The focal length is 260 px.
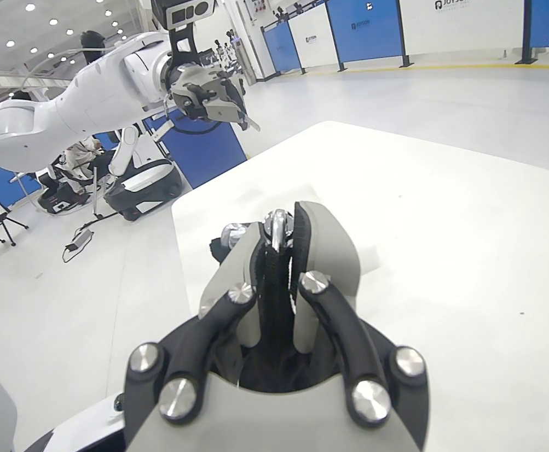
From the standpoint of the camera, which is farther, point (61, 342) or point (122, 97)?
point (61, 342)

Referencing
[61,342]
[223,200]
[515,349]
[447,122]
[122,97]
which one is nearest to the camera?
[515,349]

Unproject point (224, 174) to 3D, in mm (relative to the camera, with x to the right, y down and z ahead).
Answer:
(-154, -173, 844)

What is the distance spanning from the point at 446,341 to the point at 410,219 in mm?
200

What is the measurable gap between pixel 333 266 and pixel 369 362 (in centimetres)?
3.4

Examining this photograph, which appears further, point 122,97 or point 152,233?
point 152,233

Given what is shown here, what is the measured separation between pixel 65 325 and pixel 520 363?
232.4cm

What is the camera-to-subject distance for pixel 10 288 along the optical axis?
7.999ft

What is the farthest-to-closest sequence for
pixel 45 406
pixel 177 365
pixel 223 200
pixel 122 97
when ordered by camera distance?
pixel 45 406
pixel 223 200
pixel 122 97
pixel 177 365

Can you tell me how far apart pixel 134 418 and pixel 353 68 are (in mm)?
4948

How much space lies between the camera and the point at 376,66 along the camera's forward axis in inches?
144.01

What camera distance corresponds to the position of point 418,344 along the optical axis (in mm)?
278

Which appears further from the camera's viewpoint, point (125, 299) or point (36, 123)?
point (125, 299)

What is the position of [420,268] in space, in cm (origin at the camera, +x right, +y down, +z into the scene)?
(19.5, 5.6, 34.5)

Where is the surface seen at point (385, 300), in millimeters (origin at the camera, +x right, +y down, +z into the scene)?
(142, 93, 329)

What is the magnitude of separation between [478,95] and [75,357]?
3.424 metres

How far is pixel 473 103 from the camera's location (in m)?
1.945

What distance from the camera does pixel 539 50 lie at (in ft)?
6.751

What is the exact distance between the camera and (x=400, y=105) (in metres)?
2.372

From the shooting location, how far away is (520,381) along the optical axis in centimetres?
22.1

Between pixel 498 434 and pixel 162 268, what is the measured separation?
6.309ft

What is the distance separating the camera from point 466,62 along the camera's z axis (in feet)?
8.537

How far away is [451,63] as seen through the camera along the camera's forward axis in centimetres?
271.4
